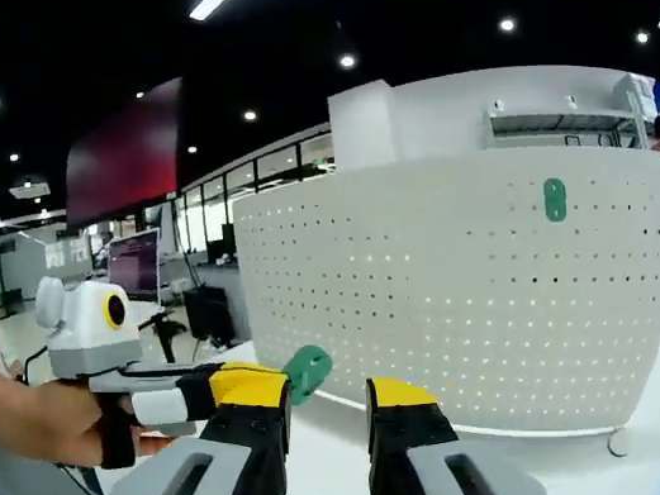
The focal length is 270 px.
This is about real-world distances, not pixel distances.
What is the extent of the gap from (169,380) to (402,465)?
139mm

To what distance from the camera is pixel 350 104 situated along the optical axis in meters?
2.649

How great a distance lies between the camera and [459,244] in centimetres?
27.3

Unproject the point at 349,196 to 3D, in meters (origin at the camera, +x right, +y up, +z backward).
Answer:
(0.025, 0.067, -0.348)

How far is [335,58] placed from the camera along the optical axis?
8.293ft

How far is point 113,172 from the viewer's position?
22.57 inches

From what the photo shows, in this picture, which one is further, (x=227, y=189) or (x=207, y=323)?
(x=227, y=189)

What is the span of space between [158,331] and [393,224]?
85.3cm

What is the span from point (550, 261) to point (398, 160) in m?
2.508

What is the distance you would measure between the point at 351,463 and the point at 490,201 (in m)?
0.361

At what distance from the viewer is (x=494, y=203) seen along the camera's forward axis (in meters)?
0.242

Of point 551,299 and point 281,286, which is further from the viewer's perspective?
point 281,286

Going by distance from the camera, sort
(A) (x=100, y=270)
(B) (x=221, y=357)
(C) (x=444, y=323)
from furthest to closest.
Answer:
(A) (x=100, y=270) → (B) (x=221, y=357) → (C) (x=444, y=323)

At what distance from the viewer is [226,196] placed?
5212mm

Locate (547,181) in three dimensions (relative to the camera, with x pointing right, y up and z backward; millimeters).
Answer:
(224, 70, -202)

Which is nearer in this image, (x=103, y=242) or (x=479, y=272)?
(x=479, y=272)

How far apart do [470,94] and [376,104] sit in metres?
1.014

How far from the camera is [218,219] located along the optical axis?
17.527ft

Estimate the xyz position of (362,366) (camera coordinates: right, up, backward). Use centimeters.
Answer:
(5.0, -17.9, -37.3)

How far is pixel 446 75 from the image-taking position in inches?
88.71

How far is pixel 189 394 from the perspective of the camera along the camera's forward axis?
0.118 metres

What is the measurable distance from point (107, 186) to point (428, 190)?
834 mm

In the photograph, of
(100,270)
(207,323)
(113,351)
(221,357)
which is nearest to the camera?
(113,351)
